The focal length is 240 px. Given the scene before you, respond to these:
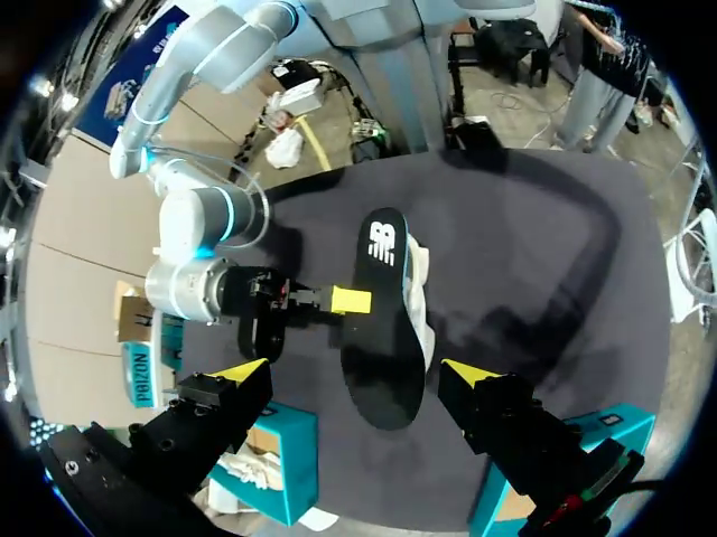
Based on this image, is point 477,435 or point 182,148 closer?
point 477,435

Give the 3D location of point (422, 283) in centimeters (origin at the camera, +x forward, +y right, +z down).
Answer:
(45.6, 13.2, 1.8)

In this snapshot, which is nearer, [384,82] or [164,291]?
[164,291]

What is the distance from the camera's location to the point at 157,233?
56.89 inches

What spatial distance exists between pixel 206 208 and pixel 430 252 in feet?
1.381

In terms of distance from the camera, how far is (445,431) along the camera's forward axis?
374mm

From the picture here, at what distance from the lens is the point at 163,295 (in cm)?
27.7

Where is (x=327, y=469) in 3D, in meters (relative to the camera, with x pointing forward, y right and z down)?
(0.434, -0.071, 0.481)

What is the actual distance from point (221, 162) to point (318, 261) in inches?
88.79

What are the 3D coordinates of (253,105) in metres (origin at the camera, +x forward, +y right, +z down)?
(2.131, -1.243, -2.046)

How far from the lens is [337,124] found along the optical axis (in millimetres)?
1787

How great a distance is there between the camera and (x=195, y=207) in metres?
0.274

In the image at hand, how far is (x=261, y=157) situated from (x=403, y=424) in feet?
8.318

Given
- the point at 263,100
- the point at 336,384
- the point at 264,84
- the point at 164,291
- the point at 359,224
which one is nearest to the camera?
the point at 164,291

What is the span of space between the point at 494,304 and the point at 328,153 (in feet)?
5.712

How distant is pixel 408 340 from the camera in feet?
0.742

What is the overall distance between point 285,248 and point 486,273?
0.501 meters

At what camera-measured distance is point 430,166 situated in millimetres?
515

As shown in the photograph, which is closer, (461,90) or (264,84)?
(461,90)

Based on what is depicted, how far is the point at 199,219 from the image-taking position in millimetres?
283

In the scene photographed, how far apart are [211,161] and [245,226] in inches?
87.15

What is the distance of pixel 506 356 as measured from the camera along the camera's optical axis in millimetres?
367

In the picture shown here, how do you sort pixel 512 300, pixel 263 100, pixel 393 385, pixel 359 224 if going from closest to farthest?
pixel 393 385 < pixel 512 300 < pixel 359 224 < pixel 263 100
